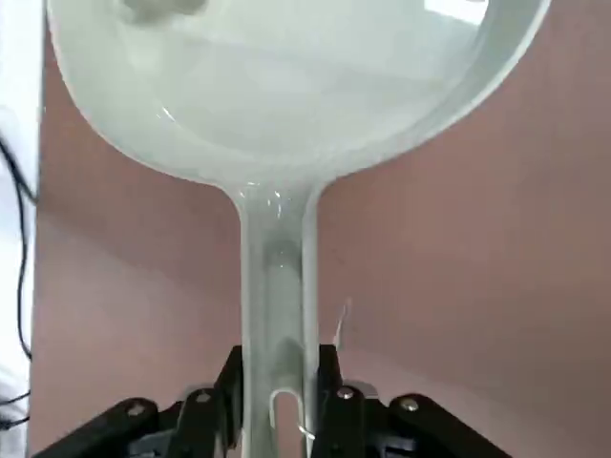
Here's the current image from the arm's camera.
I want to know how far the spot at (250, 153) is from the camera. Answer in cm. Approximately 19.9 centimetres.
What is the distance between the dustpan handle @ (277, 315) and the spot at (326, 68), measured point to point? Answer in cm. I'd say 13.4 centimetres.
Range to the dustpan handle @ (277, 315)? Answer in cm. It's about 14.4 centimetres away.
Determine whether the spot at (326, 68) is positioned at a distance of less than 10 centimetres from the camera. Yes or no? no
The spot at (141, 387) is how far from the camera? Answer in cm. The camera is 46.9 centimetres from the spot at (141, 387).
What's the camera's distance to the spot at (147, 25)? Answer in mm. I'd estimate 200 millimetres.
